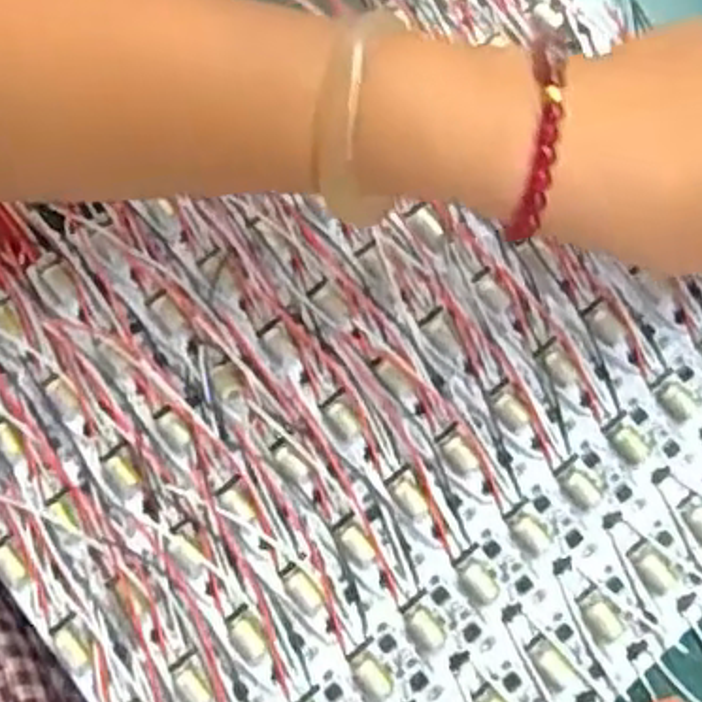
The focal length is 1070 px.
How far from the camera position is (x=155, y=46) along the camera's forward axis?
302mm

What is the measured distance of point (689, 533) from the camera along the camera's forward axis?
34.7 cm

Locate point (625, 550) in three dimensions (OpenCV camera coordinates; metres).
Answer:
(0.091, 0.066, 0.349)

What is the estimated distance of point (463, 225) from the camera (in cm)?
37.8

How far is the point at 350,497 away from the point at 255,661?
60 millimetres

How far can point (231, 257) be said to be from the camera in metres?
0.388

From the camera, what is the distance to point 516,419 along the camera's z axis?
1.190ft

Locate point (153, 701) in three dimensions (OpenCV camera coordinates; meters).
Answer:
(-0.061, 0.111, 0.353)

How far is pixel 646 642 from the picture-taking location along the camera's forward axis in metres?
0.340

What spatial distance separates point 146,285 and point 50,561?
100mm

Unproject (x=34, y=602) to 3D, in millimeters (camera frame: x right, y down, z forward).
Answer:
(-102, 82, 367)

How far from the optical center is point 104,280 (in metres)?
0.394

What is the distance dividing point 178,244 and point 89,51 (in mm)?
100

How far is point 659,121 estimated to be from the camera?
280 millimetres

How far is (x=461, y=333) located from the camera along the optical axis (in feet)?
1.217

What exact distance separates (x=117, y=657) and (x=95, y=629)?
0.012 m
